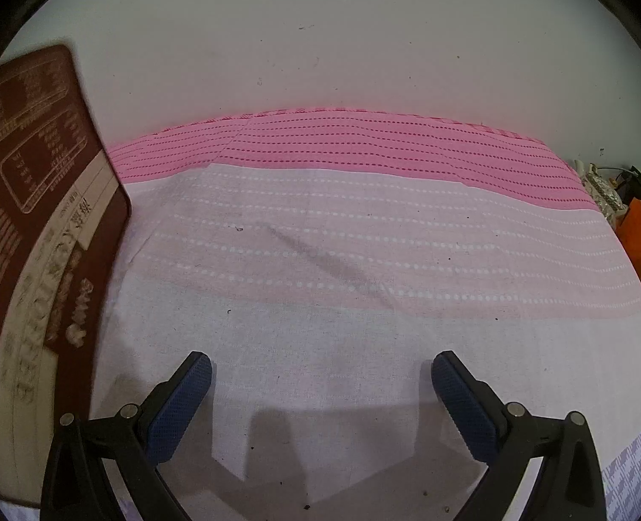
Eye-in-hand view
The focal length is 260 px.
<question>Let me know the depth of the point at <128, 145>.
A: 303mm
B: 188mm</question>
<answer>A</answer>
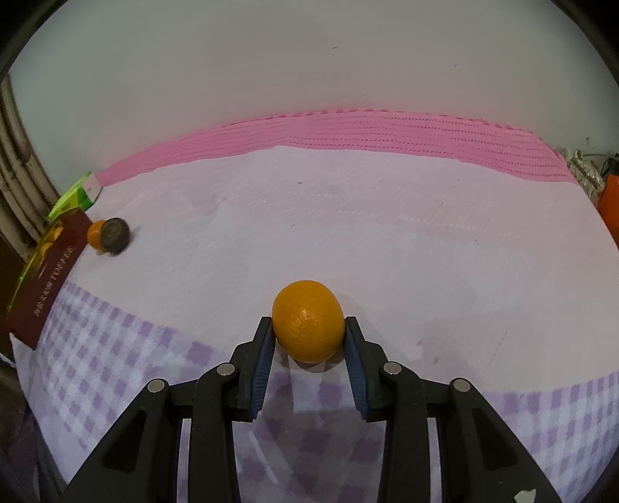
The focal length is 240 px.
<question>Let me know the depth of the point at <316, 236>.
A: 503mm
B: 175mm
C: 104mm
D: 297mm</question>
<answer>B</answer>
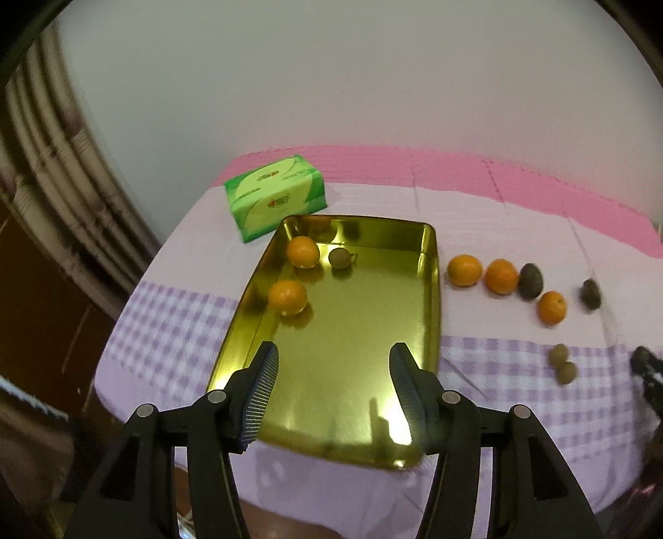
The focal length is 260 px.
<question>Let me know the depth of the point at <442, 417>.
A: 68mm
B: 143mm</question>
<answer>A</answer>
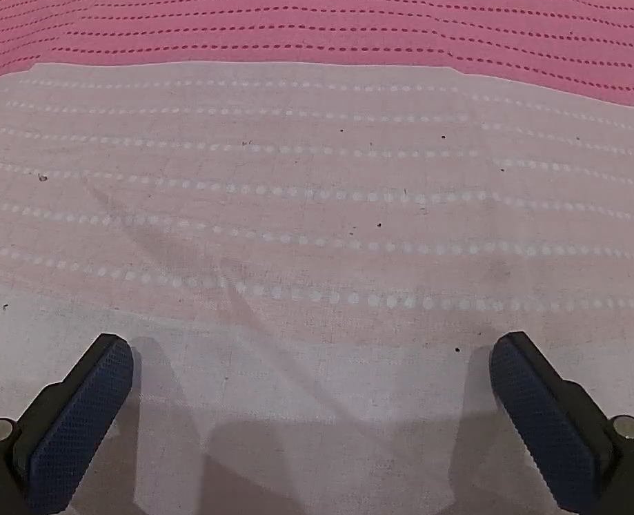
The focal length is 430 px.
<question>Let me know the depth of the point at <437, 492>.
A: 95mm
B: 59mm</question>
<answer>A</answer>
